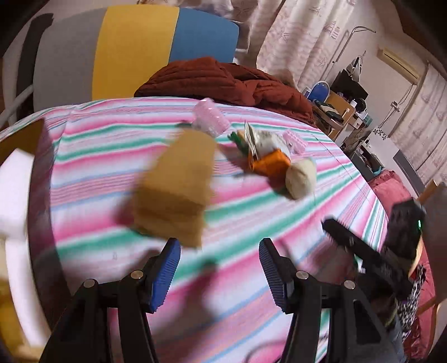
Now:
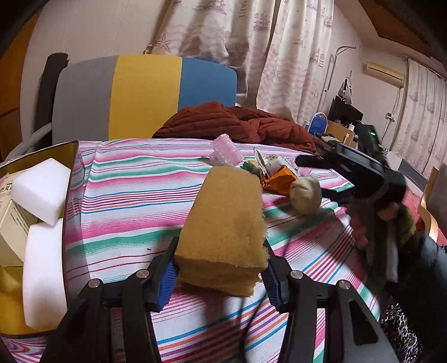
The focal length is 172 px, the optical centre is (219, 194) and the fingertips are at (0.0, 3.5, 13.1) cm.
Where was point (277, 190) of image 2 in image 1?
[265, 172]
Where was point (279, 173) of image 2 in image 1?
[271, 157]
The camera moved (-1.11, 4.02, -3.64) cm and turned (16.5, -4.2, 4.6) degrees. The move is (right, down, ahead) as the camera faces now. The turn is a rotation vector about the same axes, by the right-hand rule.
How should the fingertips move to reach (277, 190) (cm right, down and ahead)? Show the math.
Same point in image 1: (265, 172)
Lens distortion: small
Without the rotation = (265, 172) rotated by (-16.5, 4.2, -4.6) degrees = (279, 218)
Disparity in y = 218 - 190 = 28 px
Pixels from centre = 218 - 194 = 24 px
Depth = (focal length * move down - pixels from centre * move ahead) / disparity = (172 * 4.02 - 24 * (-3.64)) / 28 = (691.44 - (-87.36)) / 28 = 778.8 / 28 = 27.8 cm
Right of the camera ≈ 9.7 cm
Down from the camera ≈ -0.8 cm
Offset = (right, down, depth) - fingertips = (9.7, -0.8, 27.8) - (0.0, 3.5, 13.1) = (9.7, -4.3, 14.7) cm
Between the fingers? no
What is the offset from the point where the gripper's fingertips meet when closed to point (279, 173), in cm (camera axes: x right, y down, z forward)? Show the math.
Same point in image 1: (271, 157)
Lens distortion: small
Without the rotation = (271, 157) rotated by (-16.5, 4.2, -4.6) degrees = (283, 202)
Disparity in y = 202 - 173 = 29 px
Pixels from centre = 202 - 194 = 8 px
Depth = (focal length * move down - pixels from centre * move ahead) / disparity = (172 * 4.02 - 8 * (-3.64)) / 29 = (691.44 - (-29.12)) / 29 = 720.56 / 29 = 24.8 cm
Right of the camera ≈ 9.1 cm
Down from the camera ≈ -3.2 cm
Offset = (right, down, depth) - fingertips = (9.1, -3.2, 24.8) - (0.0, 3.5, 13.1) = (9.1, -6.7, 11.7) cm
Between the fingers? no
